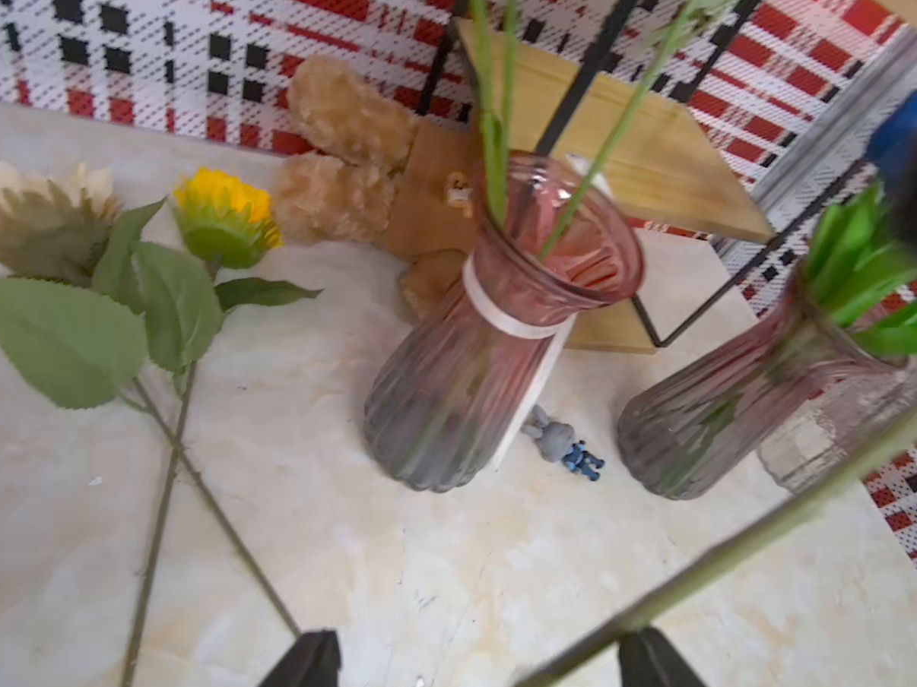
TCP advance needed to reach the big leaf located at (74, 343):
21.7 centimeters
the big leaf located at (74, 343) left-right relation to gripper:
left
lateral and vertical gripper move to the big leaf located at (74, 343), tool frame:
24.0 centimeters to the left, 3.9 centimeters down
